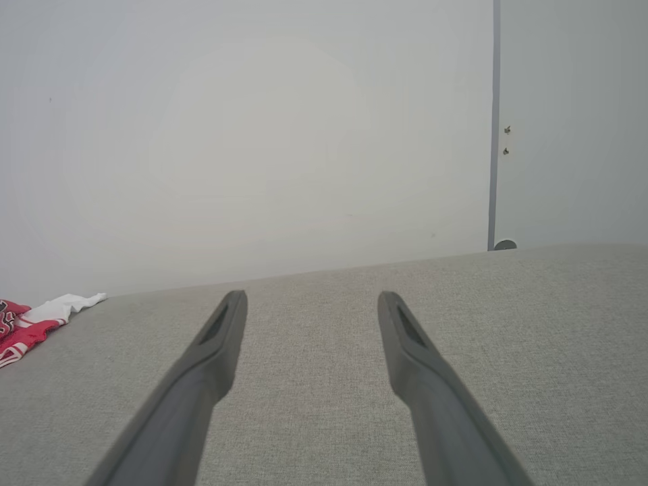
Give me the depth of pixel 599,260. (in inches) 15.8 in
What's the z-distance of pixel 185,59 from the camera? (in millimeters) 540 mm
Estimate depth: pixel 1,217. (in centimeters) 66.4 cm
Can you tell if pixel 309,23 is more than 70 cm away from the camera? no
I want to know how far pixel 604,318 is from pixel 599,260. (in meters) 0.130 m
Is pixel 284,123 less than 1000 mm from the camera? yes
